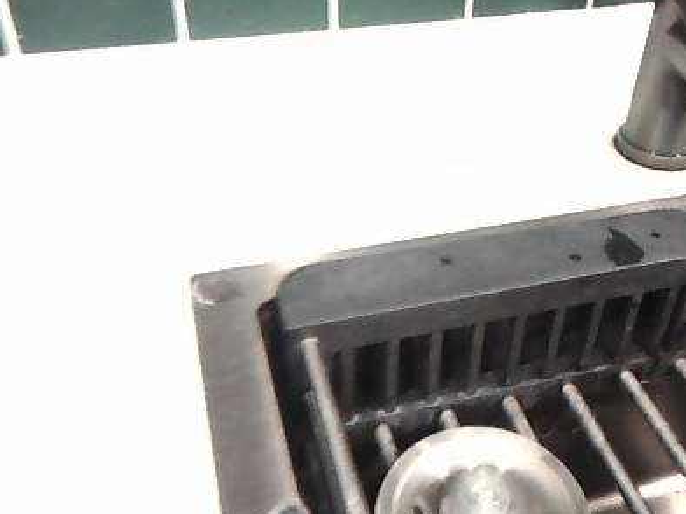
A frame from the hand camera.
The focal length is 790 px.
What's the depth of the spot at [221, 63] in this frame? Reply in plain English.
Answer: Seen from the camera, the spot at [221, 63] lies at a depth of 412 mm.
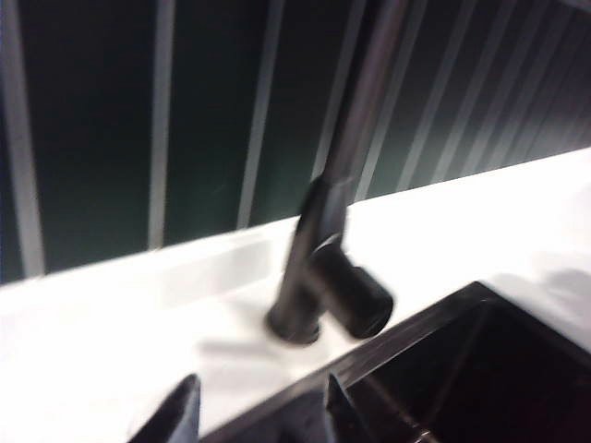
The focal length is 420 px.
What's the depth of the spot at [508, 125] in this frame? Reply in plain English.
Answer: Seen from the camera, the spot at [508, 125] lies at a depth of 603 mm.
